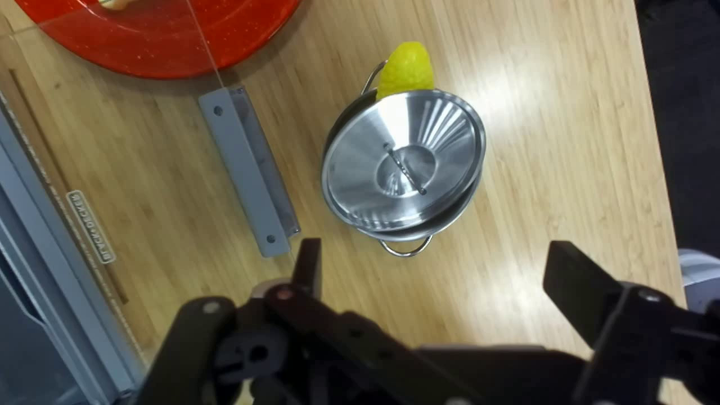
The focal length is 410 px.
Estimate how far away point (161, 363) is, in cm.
8.8
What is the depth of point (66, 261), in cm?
33.9
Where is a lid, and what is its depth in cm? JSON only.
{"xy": [360, 191], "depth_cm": 29.7}
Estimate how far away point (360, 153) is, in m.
0.279
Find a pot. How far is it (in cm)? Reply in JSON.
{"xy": [408, 236], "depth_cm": 32.5}
